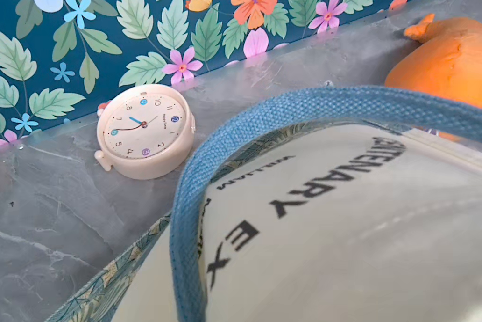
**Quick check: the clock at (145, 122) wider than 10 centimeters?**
Yes

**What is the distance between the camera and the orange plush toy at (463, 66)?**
30.9 centimeters

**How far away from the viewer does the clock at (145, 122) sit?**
41.6 centimeters

